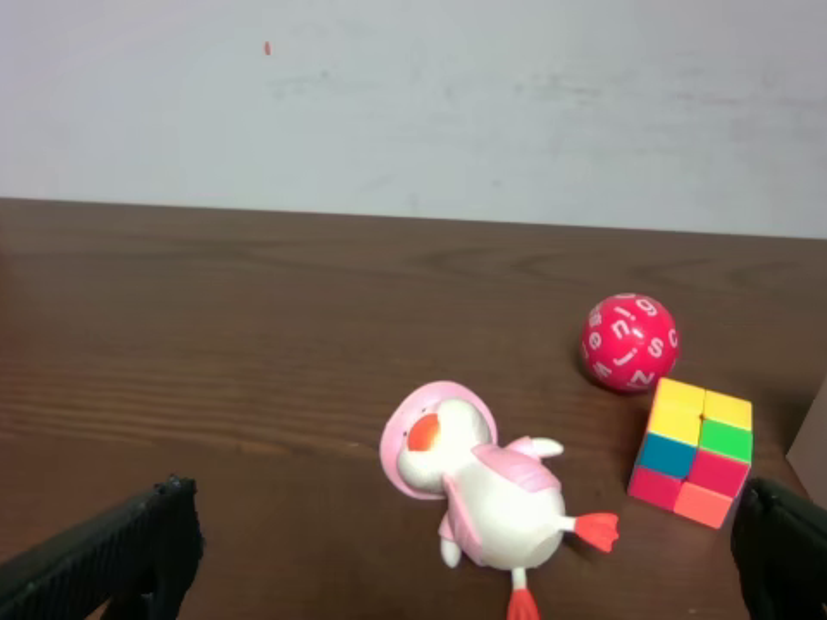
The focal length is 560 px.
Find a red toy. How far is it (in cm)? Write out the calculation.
Pixel: (629, 336)
Edge pixels: (629, 293), (629, 391)
Size in pixels = 391 − 293 = 98 px
True size ≈ 6.3 cm
Depth = focal length × true size / size in pixels = 560 × 6.3 / 98 = 36.0 cm
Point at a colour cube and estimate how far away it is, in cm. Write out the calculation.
Pixel: (690, 472)
Edge pixels: (678, 514), (713, 391)
Size in pixels = √((713 − 678)² + (514 − 391)²) = 128 px
True size ≈ 6.7 cm
Depth = focal length × true size / size in pixels = 560 × 6.7 / 128 = 29.3 cm
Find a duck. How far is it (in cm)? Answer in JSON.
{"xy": [507, 524], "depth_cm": 24.1}
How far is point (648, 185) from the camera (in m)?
0.583
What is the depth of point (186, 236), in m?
0.550
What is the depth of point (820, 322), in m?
0.468
